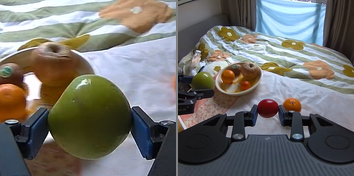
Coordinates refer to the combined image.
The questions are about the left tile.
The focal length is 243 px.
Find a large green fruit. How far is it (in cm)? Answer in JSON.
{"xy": [90, 116], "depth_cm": 12.0}
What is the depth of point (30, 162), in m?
0.29
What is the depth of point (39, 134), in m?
0.12
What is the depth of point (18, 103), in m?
0.32
